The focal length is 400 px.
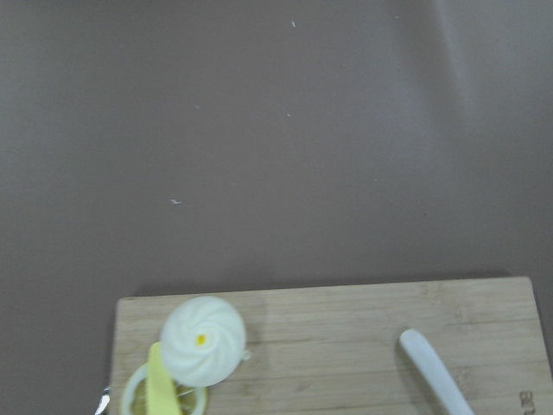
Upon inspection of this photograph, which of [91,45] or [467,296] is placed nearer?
[467,296]

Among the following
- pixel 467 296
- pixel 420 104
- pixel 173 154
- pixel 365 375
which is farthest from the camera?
pixel 420 104

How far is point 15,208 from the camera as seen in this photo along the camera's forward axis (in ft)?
1.115

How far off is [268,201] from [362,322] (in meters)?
0.128

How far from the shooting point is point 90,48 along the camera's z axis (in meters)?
0.390

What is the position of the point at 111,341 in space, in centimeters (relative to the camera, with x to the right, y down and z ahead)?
(-12.8, 10.3, 31.2)

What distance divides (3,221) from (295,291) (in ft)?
0.822

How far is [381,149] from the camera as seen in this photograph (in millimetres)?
374

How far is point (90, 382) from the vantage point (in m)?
0.302

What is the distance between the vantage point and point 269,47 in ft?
1.316

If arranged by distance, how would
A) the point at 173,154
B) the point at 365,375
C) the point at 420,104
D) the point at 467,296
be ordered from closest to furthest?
the point at 365,375
the point at 467,296
the point at 173,154
the point at 420,104

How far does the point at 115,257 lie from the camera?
13.06 inches

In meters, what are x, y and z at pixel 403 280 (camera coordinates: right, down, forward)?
(0.106, 0.060, 0.339)

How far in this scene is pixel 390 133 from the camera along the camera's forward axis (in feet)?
1.245

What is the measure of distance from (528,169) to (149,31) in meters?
0.390

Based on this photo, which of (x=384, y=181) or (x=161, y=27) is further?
(x=161, y=27)

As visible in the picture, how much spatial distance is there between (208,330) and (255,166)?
15.5 centimetres

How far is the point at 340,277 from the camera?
0.336 metres

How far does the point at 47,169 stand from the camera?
0.351m

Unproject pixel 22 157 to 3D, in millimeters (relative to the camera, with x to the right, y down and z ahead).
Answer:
(-224, -46, 354)

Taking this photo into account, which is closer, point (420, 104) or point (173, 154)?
point (173, 154)

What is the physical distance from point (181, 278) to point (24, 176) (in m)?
0.166

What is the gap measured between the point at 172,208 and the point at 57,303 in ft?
0.381
